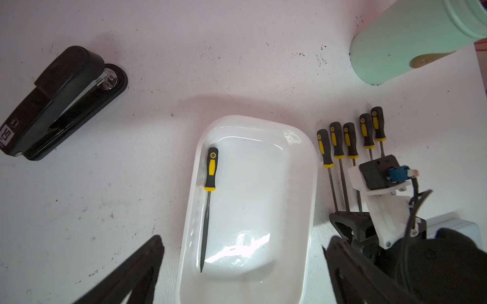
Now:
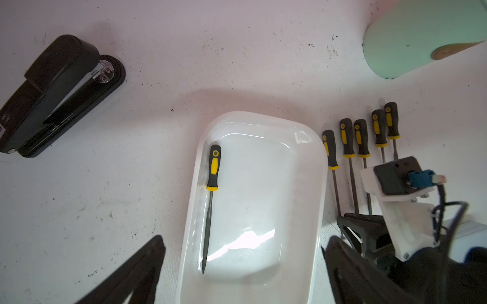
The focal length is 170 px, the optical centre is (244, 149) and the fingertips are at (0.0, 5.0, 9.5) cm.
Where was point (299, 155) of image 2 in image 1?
[292, 156]
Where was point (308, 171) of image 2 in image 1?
[300, 171]
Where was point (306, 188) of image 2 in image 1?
[299, 187]
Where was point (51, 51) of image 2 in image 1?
[60, 60]
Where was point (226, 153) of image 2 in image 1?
[223, 155]
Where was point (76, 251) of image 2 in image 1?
[77, 251]
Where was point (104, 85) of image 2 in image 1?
[108, 91]
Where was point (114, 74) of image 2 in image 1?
[117, 81]
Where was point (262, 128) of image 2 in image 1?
[256, 131]
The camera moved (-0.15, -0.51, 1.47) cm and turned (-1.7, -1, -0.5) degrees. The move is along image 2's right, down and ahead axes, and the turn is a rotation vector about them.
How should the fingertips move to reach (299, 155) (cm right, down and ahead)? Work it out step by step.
In image 1: (292, 156)
Lens distortion: small
With the camera's turn undone = (292, 156) rotated by (1.7, 1, 0.5) degrees = (295, 151)
Parallax in x = 295 - 299 = -4 px, too small to triangulate
Estimated depth: about 26.9 cm
Right of the camera = (x - centre x) * depth / focal length = (299 - 244) * 26.9 / 170 = 8.7 cm
Down from the camera = (y - centre y) * depth / focal length = (155 - 149) * 26.9 / 170 = 0.9 cm
From the fingertips = (right, down, depth) - fingertips = (8.7, 0.9, 26.9) - (0.0, 5.0, 9.5) = (8.7, -4.1, 17.4) cm
Between the fingers? no
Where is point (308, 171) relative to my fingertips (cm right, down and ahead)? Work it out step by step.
In image 1: (300, 171)
Lens distortion: small
With the camera's turn undone = (300, 171) rotated by (1.7, 1, 0.5) degrees = (303, 167)
Parallax in x = 303 - 308 = -5 px, too small to triangulate
Estimated depth: about 25.3 cm
Right of the camera: about 9.5 cm
Down from the camera: about 3.0 cm
From the fingertips = (right, down, depth) - fingertips = (9.5, 3.0, 25.3) - (0.0, 5.0, 9.5) = (9.5, -2.0, 15.8) cm
Between the fingers? no
